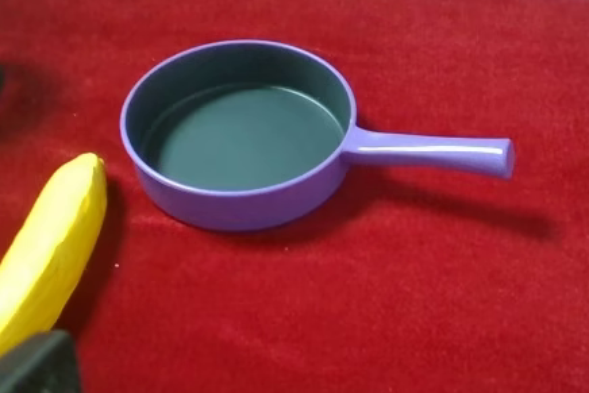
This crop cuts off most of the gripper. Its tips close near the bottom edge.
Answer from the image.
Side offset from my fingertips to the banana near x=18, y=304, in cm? left by 16.9 centimeters
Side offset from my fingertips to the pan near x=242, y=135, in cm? left by 7.5 centimeters
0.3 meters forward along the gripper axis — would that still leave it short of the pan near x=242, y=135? yes
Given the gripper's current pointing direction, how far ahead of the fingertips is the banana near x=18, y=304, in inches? 10.3 inches
